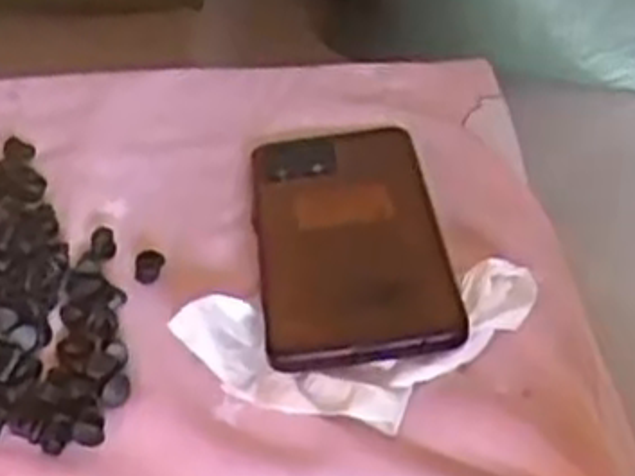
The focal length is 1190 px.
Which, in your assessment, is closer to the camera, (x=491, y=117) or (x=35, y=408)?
(x=35, y=408)

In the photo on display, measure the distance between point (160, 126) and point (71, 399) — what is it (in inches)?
7.83

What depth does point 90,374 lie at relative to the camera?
451 millimetres

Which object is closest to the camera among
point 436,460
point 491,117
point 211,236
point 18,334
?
point 436,460

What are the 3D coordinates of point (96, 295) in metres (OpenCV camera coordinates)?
(-0.090, 0.024, 0.488)

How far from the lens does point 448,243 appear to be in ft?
1.636

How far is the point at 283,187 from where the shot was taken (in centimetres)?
52.2

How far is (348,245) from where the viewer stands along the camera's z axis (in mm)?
478

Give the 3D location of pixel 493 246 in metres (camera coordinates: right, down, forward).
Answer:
(0.074, 0.004, 0.498)

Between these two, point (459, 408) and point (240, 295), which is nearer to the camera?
point (459, 408)

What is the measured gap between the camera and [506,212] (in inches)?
20.60

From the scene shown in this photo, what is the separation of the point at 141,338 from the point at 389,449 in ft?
0.380

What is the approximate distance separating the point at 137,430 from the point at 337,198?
13.6cm

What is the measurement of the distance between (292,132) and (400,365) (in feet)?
0.598

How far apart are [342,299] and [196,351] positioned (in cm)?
5.9

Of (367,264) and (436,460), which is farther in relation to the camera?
(367,264)

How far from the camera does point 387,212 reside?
500mm

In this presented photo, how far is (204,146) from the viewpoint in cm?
58.7

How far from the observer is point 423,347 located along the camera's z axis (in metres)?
0.435

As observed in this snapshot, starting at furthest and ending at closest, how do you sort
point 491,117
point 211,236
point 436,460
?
point 491,117, point 211,236, point 436,460

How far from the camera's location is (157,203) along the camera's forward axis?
21.49 inches

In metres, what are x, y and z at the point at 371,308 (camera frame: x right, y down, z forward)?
(0.020, 0.027, 0.451)

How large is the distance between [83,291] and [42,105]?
166mm
